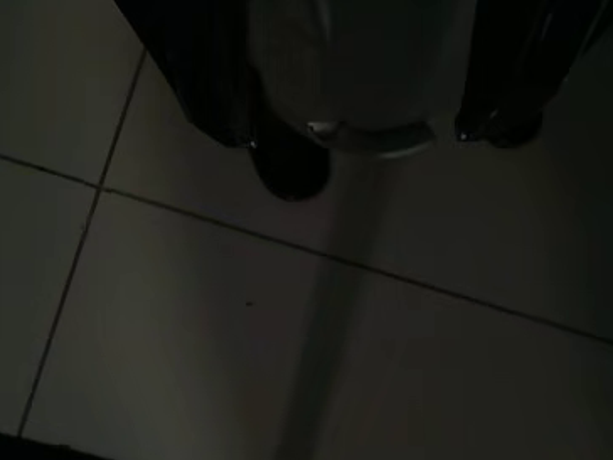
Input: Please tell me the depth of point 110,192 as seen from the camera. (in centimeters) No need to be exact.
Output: 61 centimeters.
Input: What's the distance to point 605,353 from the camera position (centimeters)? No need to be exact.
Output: 66 centimeters.
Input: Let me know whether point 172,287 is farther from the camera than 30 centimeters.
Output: Yes.
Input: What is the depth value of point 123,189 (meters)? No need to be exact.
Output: 0.61 meters.
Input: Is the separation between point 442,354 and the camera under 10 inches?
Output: No.
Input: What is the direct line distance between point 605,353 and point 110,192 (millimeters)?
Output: 503 millimeters.
